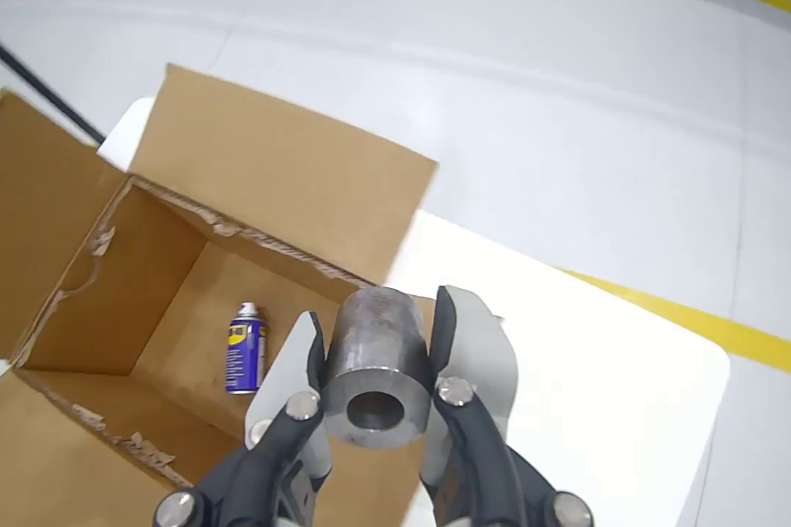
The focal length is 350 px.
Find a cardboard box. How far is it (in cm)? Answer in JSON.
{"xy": [57, 490], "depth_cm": 28.5}
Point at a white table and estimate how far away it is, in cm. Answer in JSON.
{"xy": [589, 367], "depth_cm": 42.6}
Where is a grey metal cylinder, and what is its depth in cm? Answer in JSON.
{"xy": [377, 367], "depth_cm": 9.2}
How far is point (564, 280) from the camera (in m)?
0.455
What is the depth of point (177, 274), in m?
0.477
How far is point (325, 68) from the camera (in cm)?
132.4
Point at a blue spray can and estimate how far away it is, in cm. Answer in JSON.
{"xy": [246, 348], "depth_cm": 42.7}
